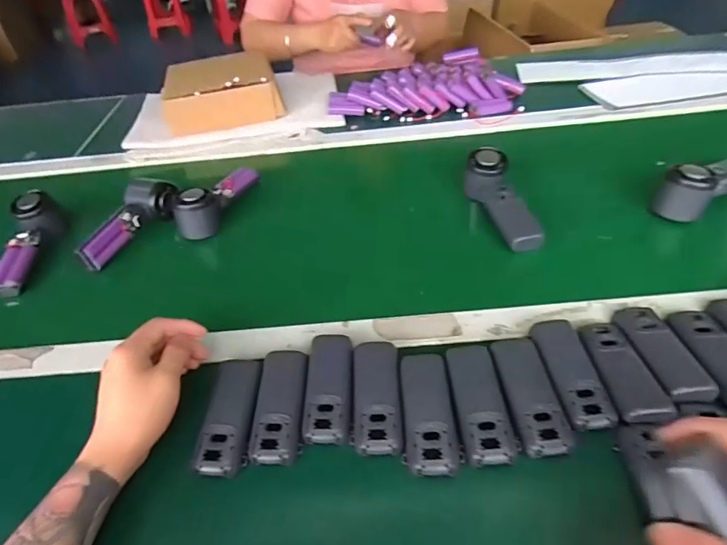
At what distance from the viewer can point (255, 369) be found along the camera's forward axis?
44.1 centimetres

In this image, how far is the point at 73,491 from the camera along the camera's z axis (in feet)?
1.07

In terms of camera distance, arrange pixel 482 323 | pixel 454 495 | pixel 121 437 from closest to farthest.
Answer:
pixel 121 437 < pixel 482 323 < pixel 454 495

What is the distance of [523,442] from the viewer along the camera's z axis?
1.264ft

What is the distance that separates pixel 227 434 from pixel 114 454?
87 mm

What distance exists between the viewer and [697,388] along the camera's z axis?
40.0cm

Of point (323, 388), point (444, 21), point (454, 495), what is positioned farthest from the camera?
point (444, 21)

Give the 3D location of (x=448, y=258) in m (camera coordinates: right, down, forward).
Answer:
(0.125, -0.021, 0.694)

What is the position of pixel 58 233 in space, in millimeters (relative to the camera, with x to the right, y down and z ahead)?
(-425, -54, 629)

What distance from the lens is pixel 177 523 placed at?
73.3 centimetres

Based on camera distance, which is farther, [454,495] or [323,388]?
[454,495]

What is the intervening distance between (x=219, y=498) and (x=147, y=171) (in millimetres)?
587

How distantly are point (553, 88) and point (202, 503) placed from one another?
3.168ft

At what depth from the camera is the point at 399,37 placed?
997mm

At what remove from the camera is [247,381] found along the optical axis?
432 mm

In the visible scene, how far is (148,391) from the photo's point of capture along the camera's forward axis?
375 mm

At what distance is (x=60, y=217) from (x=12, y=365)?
10.33 inches

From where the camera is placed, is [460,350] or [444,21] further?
[444,21]

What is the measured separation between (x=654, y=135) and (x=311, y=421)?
2.755 ft

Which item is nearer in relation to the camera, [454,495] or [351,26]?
[454,495]

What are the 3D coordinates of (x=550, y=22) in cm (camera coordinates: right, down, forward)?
(55.2, -74.4, 141.4)

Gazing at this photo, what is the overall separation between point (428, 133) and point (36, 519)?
720mm

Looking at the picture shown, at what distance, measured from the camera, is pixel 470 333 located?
1.577 feet
